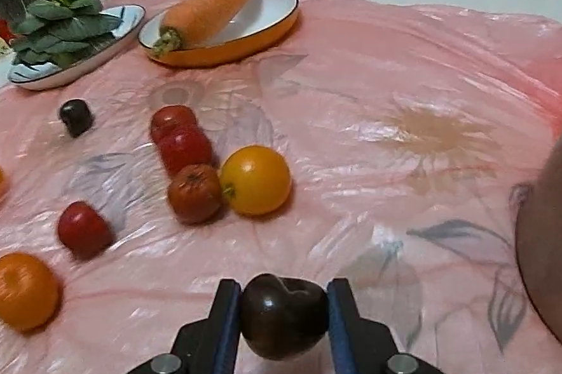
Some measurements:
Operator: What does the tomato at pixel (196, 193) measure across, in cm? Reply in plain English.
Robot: 2.9 cm wide.
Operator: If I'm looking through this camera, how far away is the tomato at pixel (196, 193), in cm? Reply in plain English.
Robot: Somewhere near 20.4 cm.
